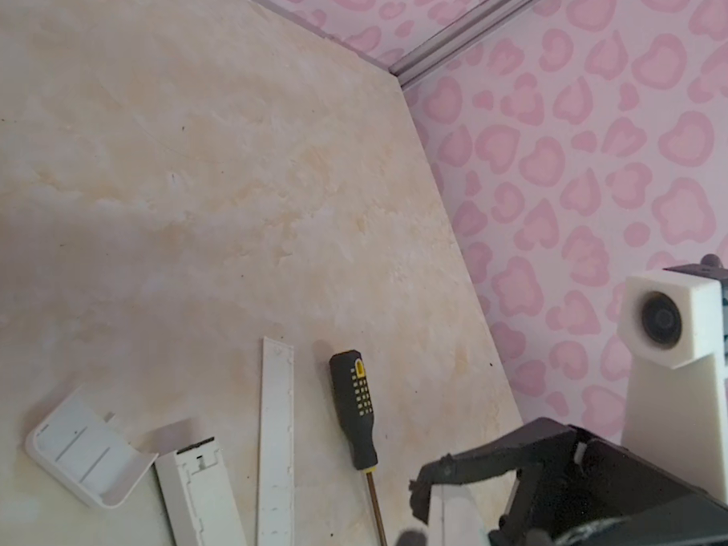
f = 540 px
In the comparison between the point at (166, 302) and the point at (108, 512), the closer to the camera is the point at (108, 512).
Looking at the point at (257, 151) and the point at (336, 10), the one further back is the point at (336, 10).
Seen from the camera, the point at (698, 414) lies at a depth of 19.2 centimetres.
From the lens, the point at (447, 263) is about 74.5 centimetres away.
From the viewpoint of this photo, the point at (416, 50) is 85.2 centimetres away.
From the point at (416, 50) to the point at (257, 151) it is 44.4 centimetres.
